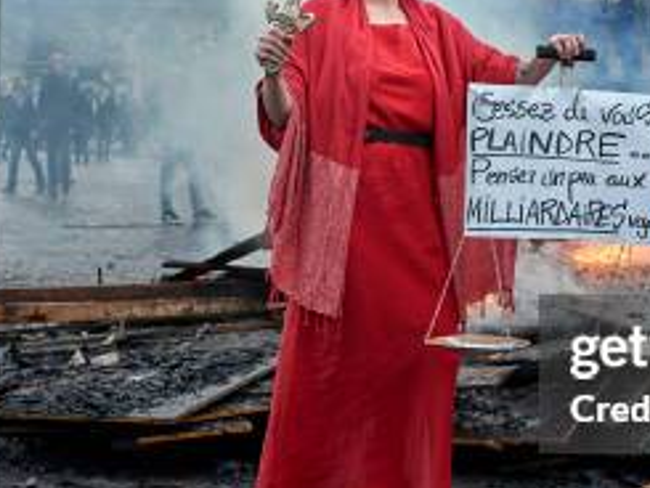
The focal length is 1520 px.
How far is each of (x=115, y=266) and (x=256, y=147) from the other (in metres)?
5.05

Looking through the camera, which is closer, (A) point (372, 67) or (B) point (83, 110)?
(A) point (372, 67)

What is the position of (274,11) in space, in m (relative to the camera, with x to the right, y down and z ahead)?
(-0.15, -0.69, 4.53)

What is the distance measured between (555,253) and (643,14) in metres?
15.6

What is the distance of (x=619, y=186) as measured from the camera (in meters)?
5.21

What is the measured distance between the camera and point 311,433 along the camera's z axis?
16.2 ft

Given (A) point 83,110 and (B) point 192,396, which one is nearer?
(B) point 192,396

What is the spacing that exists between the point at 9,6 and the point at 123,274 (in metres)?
25.5

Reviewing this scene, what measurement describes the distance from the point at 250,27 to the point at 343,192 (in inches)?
645

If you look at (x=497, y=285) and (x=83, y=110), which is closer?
(x=497, y=285)

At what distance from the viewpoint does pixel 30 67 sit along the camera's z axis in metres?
31.0

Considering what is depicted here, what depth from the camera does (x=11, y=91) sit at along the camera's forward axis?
28.2 metres

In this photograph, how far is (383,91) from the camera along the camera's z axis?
4.82 meters

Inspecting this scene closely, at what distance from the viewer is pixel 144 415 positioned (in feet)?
21.7

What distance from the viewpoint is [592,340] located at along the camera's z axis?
7216mm

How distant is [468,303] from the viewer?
5095 mm

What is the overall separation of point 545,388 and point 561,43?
108 inches

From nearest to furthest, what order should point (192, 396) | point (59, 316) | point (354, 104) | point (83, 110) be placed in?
point (354, 104)
point (192, 396)
point (59, 316)
point (83, 110)

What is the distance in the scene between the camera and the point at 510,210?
16.5ft

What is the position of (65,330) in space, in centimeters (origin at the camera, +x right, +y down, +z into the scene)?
(-157, 52, 927)

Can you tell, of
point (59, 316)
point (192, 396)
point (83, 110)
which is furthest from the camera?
point (83, 110)

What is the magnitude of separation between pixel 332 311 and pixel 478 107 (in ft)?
2.79

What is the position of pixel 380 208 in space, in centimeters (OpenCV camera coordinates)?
(18, -11, 484)
